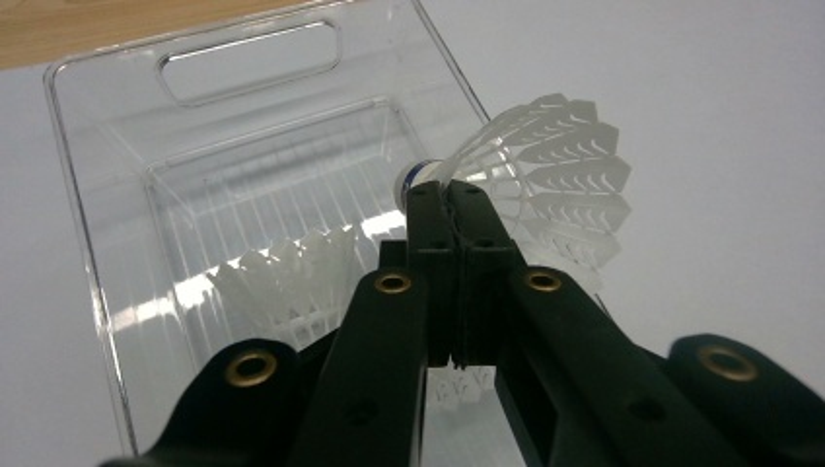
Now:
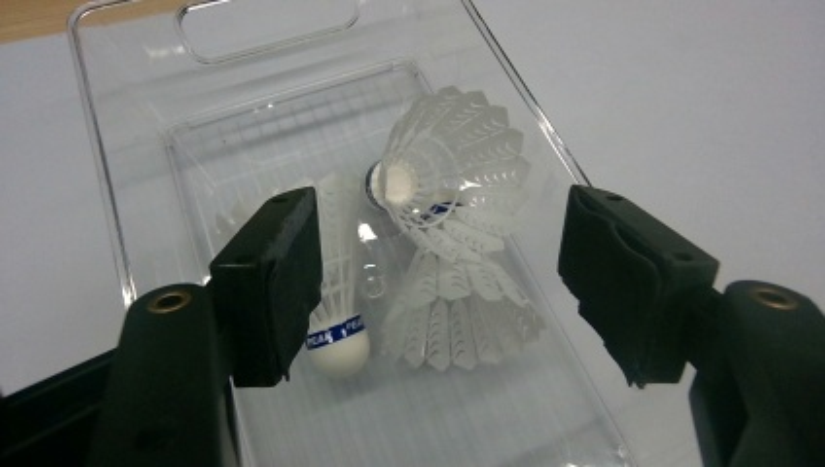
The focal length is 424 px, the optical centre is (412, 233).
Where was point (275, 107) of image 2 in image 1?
[257, 145]
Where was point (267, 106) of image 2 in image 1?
[249, 143]
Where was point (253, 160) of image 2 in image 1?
[235, 200]
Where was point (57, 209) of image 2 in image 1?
[31, 253]
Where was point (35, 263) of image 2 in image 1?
[7, 311]
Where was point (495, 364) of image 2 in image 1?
[477, 403]
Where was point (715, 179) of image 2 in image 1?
[683, 213]
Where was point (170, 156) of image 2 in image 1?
[149, 196]
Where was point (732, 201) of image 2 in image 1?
[699, 234]
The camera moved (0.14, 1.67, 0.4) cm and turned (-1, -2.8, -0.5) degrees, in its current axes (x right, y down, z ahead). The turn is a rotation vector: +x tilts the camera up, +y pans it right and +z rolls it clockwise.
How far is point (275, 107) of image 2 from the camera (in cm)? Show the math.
In image 1: (257, 145)
Lens distortion: small
Without the rotation = (257, 145) rotated by (1, 2.8, 0.5) degrees = (280, 138)
Shift in y = 138 - 107 = 31 px
Pixels from centre = 138 - 233 = -95 px
Depth = (focal length * move down - pixels from centre * move ahead) / shift = (424 * 1.67 - (-95) * 0.4) / 31 = (708.08 - (-38)) / 31 = 746.08 / 31 = 24.1 cm
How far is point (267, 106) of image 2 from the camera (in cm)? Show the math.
In image 1: (249, 143)
Lens distortion: small
Without the rotation = (249, 143) rotated by (1, 2.8, 0.5) degrees = (273, 136)
Shift in y = 136 - 106 = 30 px
Pixels from centre = 136 - 233 = -97 px
Depth = (focal length * move down - pixels from centre * move ahead) / shift = (424 * 1.67 - (-97) * 0.4) / 30 = (708.08 - (-38.8)) / 30 = 746.88 / 30 = 24.9 cm
